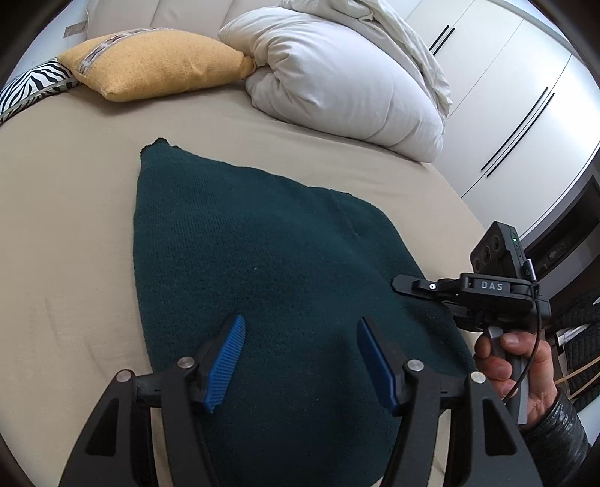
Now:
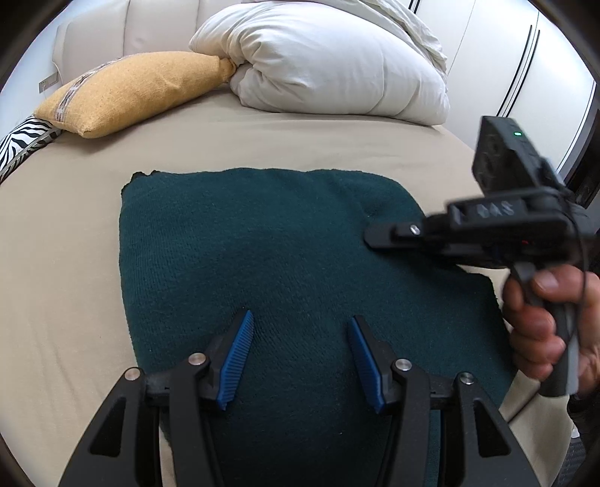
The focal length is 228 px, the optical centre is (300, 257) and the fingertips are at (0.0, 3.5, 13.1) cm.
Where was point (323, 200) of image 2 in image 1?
[319, 213]
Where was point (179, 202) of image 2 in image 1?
[203, 179]
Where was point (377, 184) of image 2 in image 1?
[365, 209]
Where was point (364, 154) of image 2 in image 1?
[353, 177]
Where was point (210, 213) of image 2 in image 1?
[230, 195]
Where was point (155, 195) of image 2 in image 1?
[180, 166]
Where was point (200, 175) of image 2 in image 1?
[220, 164]
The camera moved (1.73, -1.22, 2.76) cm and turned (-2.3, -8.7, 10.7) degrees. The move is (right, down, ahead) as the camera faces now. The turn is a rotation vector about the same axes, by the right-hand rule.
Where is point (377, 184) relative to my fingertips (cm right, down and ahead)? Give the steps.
Same point in image 1: (365, 209)
Lens distortion: too large to triangulate
Depth by eye: about 20.6 cm
Right of the camera: about 7.5 cm
Down from the camera: about -7.1 cm
Offset = (right, down, depth) - fingertips = (7.5, -7.1, 20.6) - (0.0, 3.5, 13.1) = (7.5, -10.6, 7.5) cm
Between the fingers? no
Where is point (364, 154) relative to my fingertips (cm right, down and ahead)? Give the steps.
Same point in image 1: (353, 177)
Lens distortion: too large to triangulate
Depth by eye: about 28.7 cm
Right of the camera: about 8.9 cm
Down from the camera: about -14.4 cm
Offset = (right, down, depth) - fingertips = (8.9, -14.4, 28.7) - (0.0, 3.5, 13.1) = (8.9, -17.9, 15.6) cm
Between the fingers? no
